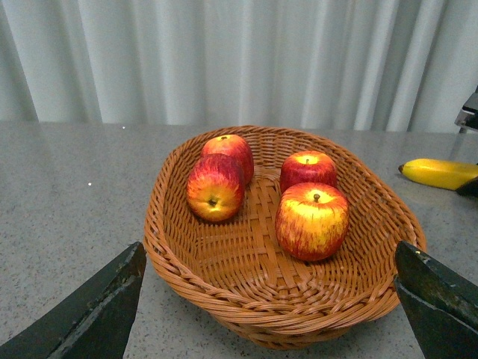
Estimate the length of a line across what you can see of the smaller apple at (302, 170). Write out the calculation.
Physical span ≈ 6.3 cm
Endpoints: (280, 173), (335, 167)
Span in the image = √((335 − 280)² + (173 − 167)²) = 55 px
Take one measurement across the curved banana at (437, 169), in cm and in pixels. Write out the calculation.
Physical span ≈ 3.9 cm
Endpoints: (436, 186), (439, 160)
Span in the image = √((439 − 436)² + (186 − 160)²) = 26 px
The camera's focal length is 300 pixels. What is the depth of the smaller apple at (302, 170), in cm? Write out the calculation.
Depth = focal length × physical span / span in the image = 300 × 6.3 / 55 = 34.4 cm
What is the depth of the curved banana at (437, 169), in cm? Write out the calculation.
Depth = focal length × physical span / span in the image = 300 × 3.9 / 26 = 45.0 cm
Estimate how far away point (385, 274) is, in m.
0.23
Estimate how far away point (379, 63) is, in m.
0.60
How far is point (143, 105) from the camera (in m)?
0.68
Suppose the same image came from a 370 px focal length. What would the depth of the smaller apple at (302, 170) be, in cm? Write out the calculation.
Depth = focal length × physical span / span in the image = 370 × 6.3 / 55 = 42.4 cm
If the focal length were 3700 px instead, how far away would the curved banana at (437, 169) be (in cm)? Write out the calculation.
Depth = focal length × physical span / span in the image = 3700 × 3.9 / 26 = 555.0 cm
